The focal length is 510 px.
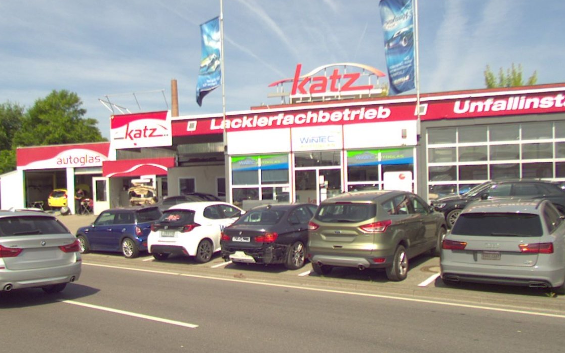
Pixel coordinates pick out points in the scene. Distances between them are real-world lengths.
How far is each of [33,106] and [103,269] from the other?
44.7 m

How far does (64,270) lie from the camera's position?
630 centimetres

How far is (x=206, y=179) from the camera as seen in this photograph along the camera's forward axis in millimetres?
28616

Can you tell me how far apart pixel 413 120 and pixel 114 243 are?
50.3 ft

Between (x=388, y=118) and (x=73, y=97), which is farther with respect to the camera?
(x=73, y=97)

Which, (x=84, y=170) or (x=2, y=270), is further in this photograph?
(x=84, y=170)

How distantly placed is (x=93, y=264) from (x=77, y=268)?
0.28 meters

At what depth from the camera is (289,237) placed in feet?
37.5

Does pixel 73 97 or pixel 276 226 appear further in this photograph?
pixel 73 97

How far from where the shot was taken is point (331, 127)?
20675 mm

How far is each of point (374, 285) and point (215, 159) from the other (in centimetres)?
2171

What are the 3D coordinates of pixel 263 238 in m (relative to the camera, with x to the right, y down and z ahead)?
(-0.44, 1.30, 10.91)

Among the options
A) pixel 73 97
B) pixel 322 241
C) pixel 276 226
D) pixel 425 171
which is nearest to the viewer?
pixel 322 241

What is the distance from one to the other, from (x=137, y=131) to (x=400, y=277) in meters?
15.4

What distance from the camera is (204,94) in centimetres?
2224

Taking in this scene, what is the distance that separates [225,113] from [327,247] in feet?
40.7

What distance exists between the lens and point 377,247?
9.54 meters

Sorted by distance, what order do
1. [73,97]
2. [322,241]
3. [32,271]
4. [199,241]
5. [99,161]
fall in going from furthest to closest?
[73,97] → [99,161] → [199,241] → [322,241] → [32,271]

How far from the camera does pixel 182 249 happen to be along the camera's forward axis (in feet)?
40.4

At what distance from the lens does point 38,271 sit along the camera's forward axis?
19.6 feet

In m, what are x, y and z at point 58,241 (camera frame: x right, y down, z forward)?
(-2.94, 0.83, 6.28)

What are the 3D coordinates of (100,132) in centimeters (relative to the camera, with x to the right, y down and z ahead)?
(-1827, -440, 4891)

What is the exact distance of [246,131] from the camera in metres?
21.2
